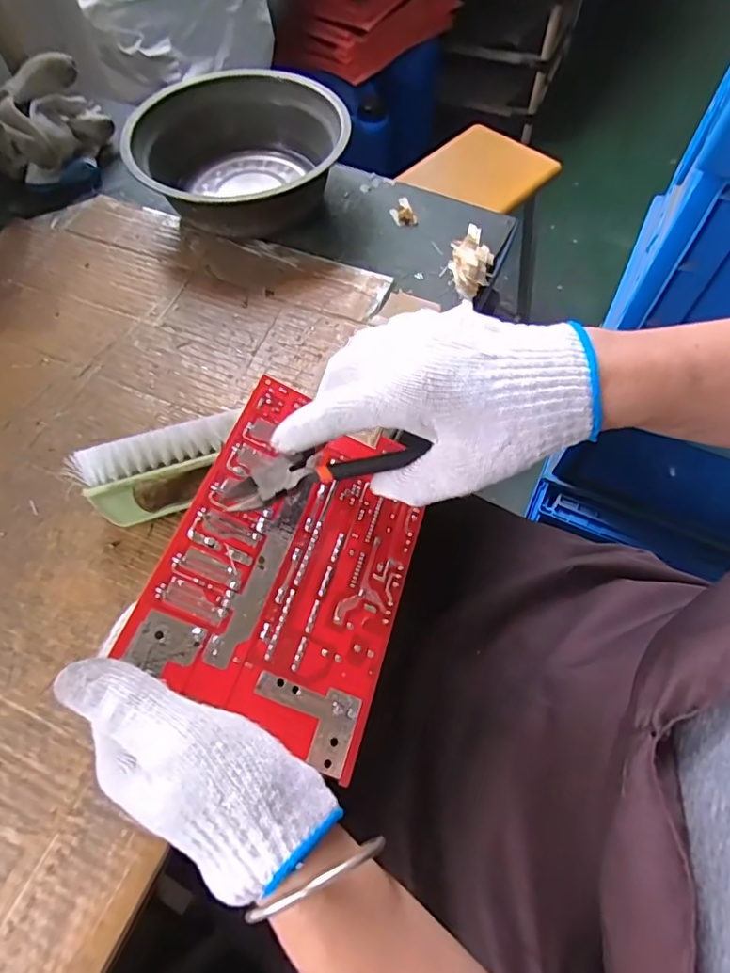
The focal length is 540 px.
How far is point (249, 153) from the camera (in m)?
0.460
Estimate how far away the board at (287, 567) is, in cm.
30.2
